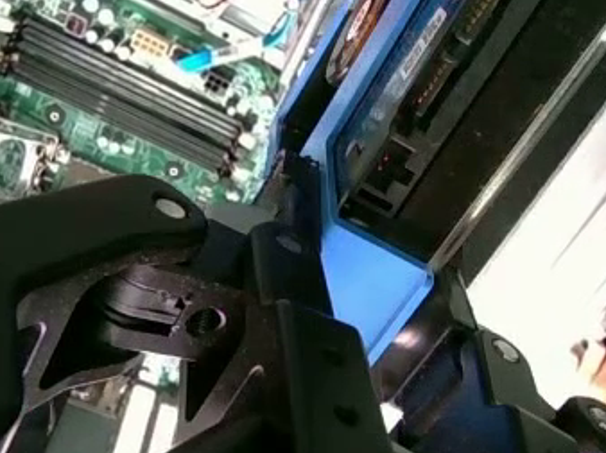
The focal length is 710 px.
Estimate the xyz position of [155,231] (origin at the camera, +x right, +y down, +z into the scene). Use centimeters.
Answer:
(-2.1, 0.1, 10.1)

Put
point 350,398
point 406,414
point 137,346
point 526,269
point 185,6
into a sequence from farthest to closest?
point 526,269 > point 185,6 > point 406,414 > point 137,346 > point 350,398

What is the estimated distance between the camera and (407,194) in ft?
0.457

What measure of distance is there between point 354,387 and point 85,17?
0.355m

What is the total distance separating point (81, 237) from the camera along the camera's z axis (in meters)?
0.092

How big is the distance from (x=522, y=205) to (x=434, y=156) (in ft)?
0.465

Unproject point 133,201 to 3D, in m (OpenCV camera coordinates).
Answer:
(-0.025, -0.004, 0.105)

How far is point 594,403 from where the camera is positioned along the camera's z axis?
0.120 m

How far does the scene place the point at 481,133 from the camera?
5.27 inches

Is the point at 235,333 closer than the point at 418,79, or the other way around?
the point at 235,333

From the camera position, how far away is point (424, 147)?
0.137 m

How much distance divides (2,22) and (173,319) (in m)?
0.321

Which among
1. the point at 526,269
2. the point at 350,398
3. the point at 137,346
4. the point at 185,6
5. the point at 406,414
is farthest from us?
the point at 526,269

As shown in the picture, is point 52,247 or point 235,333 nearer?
point 52,247

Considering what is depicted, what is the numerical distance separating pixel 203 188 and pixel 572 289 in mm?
262

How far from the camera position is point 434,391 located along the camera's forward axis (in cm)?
12.5

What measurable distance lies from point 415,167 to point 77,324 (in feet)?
0.228

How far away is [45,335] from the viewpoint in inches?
3.56

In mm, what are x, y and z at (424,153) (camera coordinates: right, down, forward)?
(23, -14, 137)

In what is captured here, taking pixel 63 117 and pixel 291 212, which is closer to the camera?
pixel 291 212

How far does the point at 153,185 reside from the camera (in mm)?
110

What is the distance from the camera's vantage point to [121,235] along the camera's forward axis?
0.316ft

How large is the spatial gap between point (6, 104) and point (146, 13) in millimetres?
98
